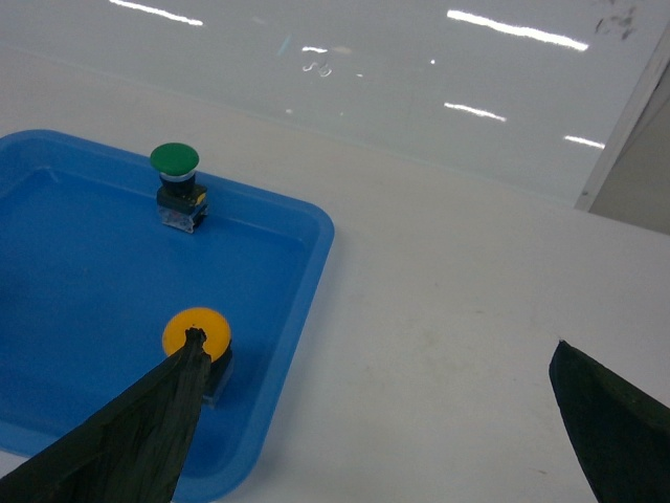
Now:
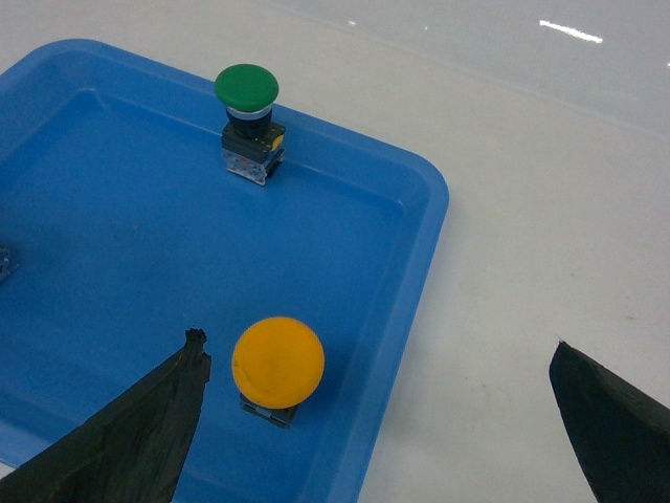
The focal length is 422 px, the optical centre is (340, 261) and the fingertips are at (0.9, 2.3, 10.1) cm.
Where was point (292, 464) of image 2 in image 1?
[219, 437]
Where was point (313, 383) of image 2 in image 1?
[221, 349]
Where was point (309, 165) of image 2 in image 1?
[229, 216]
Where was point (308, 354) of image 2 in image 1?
[219, 330]
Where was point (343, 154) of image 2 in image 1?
[255, 206]
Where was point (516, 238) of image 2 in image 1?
[392, 261]
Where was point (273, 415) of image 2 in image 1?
[204, 395]
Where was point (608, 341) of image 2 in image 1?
[463, 329]
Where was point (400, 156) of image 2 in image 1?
[297, 205]
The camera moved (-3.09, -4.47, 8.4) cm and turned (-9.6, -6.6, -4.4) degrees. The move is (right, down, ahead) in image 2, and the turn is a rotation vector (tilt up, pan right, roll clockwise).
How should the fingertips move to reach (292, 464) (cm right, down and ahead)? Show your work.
Match in image 1: (219, 437)
Lens distortion: small
Without the rotation = (219, 437) rotated by (9.6, 6.6, 4.4) degrees = (265, 348)
Disparity in y = 348 - 464 = -116 px
Pixels from centre = 348 - 261 = 87 px
Depth = (focal length · move down - pixels from centre · move ahead) / disparity = (422 · (-4.47) - 87 · 8.4) / (-116) = (-1886.34 - 730.8) / (-116) = -2617.14 / (-116) = 22.6 cm
Right of the camera = (x - centre x) · depth / focal length = (292 - 340) · 22.6 / 422 = -2.6 cm
Down from the camera = (y - centre y) · depth / focal length = (464 - 261) · 22.6 / 422 = 10.9 cm
From the fingertips = (right, down, depth) - fingertips = (-2.6, 10.9, 22.6) - (0.9, 2.3, 10.1) = (-3.5, 8.6, 12.5) cm
Between the fingers? no
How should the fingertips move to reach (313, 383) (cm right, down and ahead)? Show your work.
Match in image 1: (221, 349)
Lens distortion: small
Without the rotation = (221, 349) rotated by (9.6, 6.6, 4.4) degrees = (270, 269)
Disparity in y = 269 - 383 = -114 px
Pixels from centre = 269 - 261 = 8 px
Depth = (focal length · move down - pixels from centre · move ahead) / disparity = (422 · (-4.47) - 8 · 8.4) / (-114) = (-1886.34 - 67.2) / (-114) = -1953.54 / (-114) = 17.1 cm
Right of the camera = (x - centre x) · depth / focal length = (313 - 340) · 17.1 / 422 = -1.1 cm
Down from the camera = (y - centre y) · depth / focal length = (383 - 261) · 17.1 / 422 = 4.9 cm
From the fingertips = (right, down, depth) - fingertips = (-1.1, 4.9, 17.1) - (0.9, 2.3, 10.1) = (-2.0, 2.6, 7.0) cm
Between the fingers? no
